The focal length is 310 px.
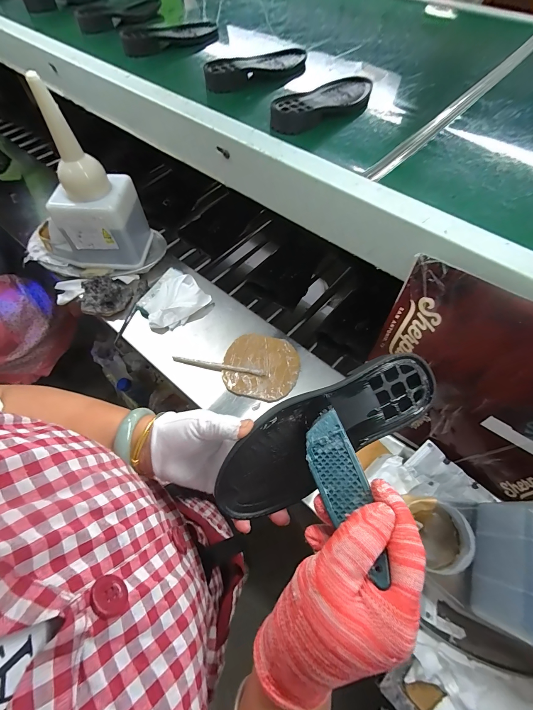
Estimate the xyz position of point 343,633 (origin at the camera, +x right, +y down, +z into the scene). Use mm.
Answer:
(41, 147, 160)

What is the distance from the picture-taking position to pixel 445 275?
34.1cm

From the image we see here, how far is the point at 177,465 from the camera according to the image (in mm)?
290

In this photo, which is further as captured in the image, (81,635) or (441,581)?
(441,581)

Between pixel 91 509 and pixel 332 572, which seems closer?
pixel 332 572

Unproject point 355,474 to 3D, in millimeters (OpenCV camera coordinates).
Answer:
(65, 87, 221)

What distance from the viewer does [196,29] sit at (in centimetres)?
67.2

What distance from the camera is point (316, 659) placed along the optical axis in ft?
0.53

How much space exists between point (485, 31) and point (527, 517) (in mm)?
952

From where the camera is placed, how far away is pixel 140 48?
623 mm

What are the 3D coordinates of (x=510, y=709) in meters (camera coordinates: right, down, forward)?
(0.294, 0.428, 0.367)

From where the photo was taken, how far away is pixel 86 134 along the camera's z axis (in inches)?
31.32

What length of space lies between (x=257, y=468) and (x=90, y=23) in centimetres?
103.8

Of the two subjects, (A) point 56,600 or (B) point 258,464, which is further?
(B) point 258,464

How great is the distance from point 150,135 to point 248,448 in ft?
1.95

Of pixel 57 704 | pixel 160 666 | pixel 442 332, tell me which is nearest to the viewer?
pixel 57 704

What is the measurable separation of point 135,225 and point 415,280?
2.267ft

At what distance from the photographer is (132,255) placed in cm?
72.1

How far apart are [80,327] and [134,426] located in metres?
1.04

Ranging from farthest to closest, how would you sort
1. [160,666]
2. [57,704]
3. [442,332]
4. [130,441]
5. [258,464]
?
[442,332]
[130,441]
[258,464]
[160,666]
[57,704]

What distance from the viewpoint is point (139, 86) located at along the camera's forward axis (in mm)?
524

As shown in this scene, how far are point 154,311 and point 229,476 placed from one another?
1.686 ft

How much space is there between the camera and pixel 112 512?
0.723ft
